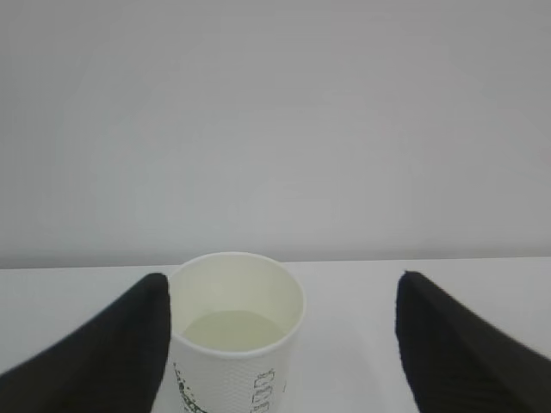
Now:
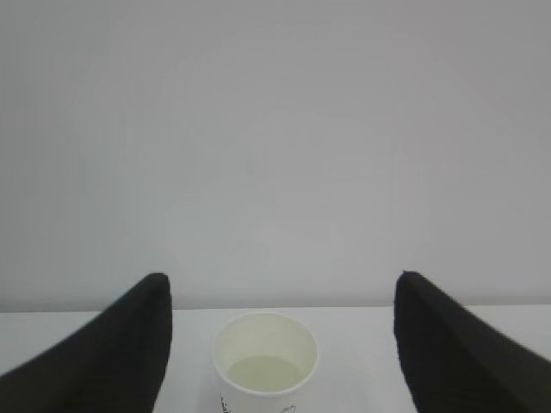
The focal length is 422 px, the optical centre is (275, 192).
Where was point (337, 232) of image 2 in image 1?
[326, 174]
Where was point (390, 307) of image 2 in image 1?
[385, 263]
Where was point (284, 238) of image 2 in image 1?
[264, 180]
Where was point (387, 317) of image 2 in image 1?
[383, 274]
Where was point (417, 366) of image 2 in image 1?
on the gripper
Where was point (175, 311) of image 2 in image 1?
[132, 266]
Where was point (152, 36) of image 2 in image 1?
out of view
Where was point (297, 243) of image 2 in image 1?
[279, 187]
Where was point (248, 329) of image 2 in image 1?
[213, 276]
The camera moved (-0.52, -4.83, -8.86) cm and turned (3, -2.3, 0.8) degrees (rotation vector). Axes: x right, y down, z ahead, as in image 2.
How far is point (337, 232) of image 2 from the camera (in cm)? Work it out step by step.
Same point in image 1: (326, 174)
Lens distortion: small
Without the rotation = (326, 174) rotated by (-3, 2.3, -0.8) degrees = (343, 195)
Disparity in y = 195 - 232 = -37 px
Pixels from centre = 195 - 192 = 3 px
Depth = (focal length * move down - pixels from centre * move ahead) / disparity = (422 * (-4.83) - 3 * (-8.86)) / (-37) = (-2038.26 - (-26.58)) / (-37) = -2011.68 / (-37) = 54.4 cm
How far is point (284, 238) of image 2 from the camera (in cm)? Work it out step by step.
Same point in image 1: (264, 180)
Lens distortion: small
Without the rotation = (264, 180) rotated by (-3, 2.3, -0.8) degrees = (281, 202)
Disparity in y = 202 - 238 = -36 px
Pixels from centre = 202 - 192 = 10 px
Depth = (focal length * move down - pixels from centre * move ahead) / disparity = (422 * (-4.83) - 10 * (-8.86)) / (-36) = (-2038.26 - (-88.6)) / (-36) = -1949.66 / (-36) = 54.2 cm
